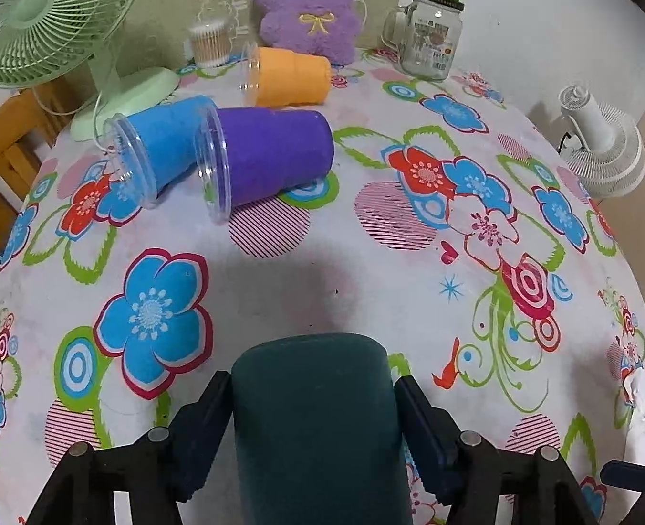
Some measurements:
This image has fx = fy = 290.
(1) At what distance from the camera does the floral cloth seen at (290, 277) appear in cm?
Solution: 17.0 cm
(2) Which has the larger depth value, the purple cup seen at (270, 158) or the point at (205, 381)?
Solution: the purple cup seen at (270, 158)
(3) what is distance between the blue cup seen at (156, 149) and the teal cup seen at (321, 450)
(in cm)
Solution: 19.3 cm
(4) In terms of depth, which comes first from the camera: the point at (178, 362) or the point at (155, 267)?
Solution: the point at (178, 362)
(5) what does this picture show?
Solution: a dark gripper over a flower-patterned tablecloth, with blue, purple and orange cups lying on their sides and fans near the table's edges.
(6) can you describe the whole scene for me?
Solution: a table is covered with a white cloth printed with bright flowers, leaves and striped circles. three colored cups lie on their sides toward the back, near a purple fuzzy toy, a handled jar and a couple of fans. a dark gripper reaches in from the bottom of the view.
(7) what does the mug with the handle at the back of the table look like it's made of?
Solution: it looks like clear glass with a dark lid on top.
